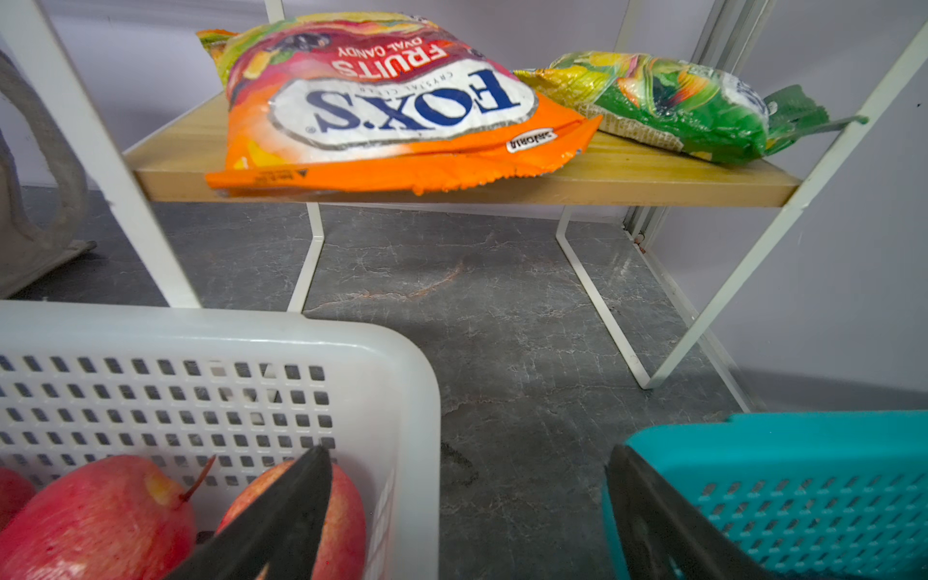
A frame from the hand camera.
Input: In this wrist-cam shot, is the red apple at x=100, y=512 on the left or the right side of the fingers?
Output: left
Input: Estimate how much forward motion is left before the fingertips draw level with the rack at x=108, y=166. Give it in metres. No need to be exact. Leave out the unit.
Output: 0.05
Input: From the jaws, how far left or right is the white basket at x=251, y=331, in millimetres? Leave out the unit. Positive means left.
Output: 90
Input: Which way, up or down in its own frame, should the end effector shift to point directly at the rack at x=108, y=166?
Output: up
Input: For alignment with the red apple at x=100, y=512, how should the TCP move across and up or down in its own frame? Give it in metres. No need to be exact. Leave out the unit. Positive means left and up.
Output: 0.14, -0.04
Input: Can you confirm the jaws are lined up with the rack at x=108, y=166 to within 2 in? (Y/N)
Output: N
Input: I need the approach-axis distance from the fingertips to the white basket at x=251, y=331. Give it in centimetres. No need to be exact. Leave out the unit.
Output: 5
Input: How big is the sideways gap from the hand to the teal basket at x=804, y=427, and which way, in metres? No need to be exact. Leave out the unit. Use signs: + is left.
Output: -0.13
